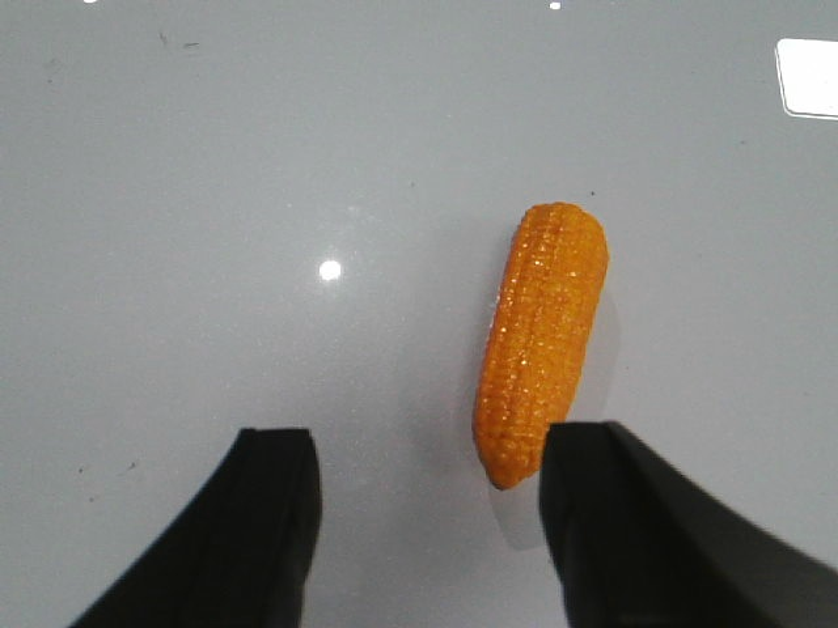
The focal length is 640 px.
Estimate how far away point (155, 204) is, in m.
0.363
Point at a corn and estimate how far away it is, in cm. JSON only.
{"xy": [557, 262], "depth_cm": 28.4}
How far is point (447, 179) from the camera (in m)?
0.364
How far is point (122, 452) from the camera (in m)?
0.297
